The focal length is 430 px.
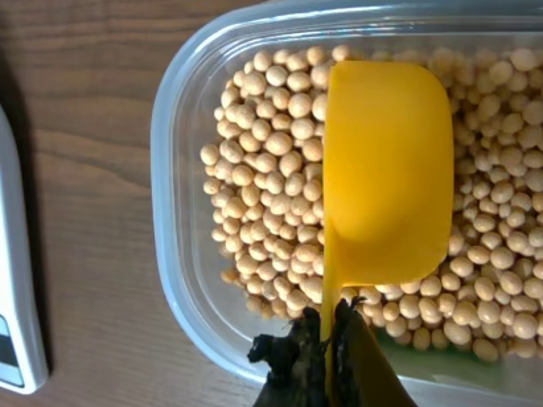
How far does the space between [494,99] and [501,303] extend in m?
0.062

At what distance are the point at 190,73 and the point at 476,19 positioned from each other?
0.080 meters

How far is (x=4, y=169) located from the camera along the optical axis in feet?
0.827

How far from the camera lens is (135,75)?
224mm

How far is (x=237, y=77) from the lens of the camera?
135mm

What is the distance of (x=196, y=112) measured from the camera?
5.41 inches

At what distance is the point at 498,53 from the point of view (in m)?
0.112

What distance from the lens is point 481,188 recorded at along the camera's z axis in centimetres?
12.2

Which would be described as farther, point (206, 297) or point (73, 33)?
point (73, 33)

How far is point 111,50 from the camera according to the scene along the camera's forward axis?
0.227 m

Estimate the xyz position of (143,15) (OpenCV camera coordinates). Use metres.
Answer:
(-0.062, -0.092, 0.215)

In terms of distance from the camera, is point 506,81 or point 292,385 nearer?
point 292,385

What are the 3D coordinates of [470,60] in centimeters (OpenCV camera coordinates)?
(5.7, -4.1, 11.5)

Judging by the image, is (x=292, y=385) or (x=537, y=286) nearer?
(x=292, y=385)

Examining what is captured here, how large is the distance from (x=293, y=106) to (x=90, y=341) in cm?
22.0

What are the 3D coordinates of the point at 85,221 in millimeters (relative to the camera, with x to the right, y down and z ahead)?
(-106, 10, 259)

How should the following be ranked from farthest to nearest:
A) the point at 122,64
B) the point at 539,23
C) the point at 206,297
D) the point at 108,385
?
the point at 108,385 → the point at 122,64 → the point at 206,297 → the point at 539,23

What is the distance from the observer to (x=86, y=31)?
0.231 metres

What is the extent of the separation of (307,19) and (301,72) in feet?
0.064

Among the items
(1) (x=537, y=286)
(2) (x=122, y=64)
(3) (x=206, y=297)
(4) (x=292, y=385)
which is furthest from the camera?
(2) (x=122, y=64)

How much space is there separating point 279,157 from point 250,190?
1.5cm

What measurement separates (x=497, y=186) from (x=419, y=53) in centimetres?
4.6

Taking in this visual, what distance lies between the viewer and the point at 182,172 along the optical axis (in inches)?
5.58
